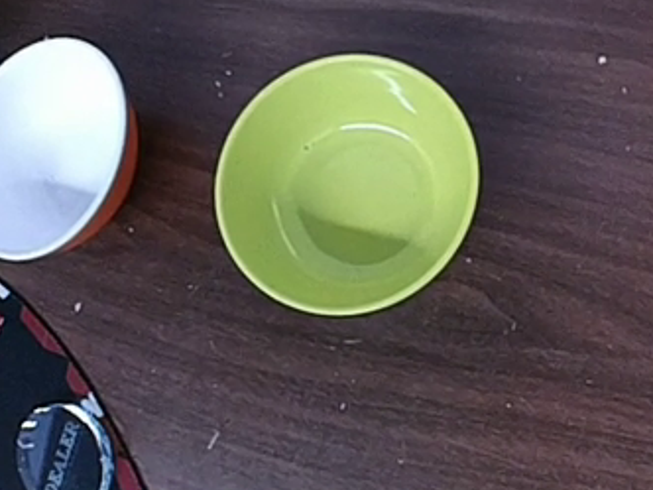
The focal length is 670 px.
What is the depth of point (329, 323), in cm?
31.7
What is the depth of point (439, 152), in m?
0.295
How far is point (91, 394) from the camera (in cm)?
32.1
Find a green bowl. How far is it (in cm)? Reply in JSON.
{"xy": [349, 162], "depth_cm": 31.6}
